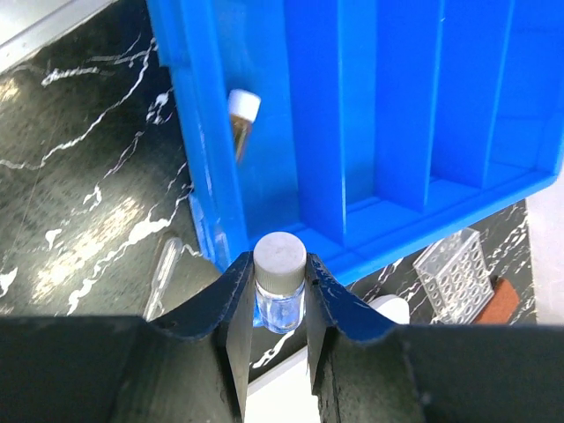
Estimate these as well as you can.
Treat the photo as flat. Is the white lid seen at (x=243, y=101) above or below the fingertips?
above
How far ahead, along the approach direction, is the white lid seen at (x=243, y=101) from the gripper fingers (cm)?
10.8 centimeters
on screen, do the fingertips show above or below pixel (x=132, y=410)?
above
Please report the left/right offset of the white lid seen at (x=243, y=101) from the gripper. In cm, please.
left 2.3 centimeters
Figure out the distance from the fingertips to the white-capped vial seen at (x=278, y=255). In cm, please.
1.2 centimeters
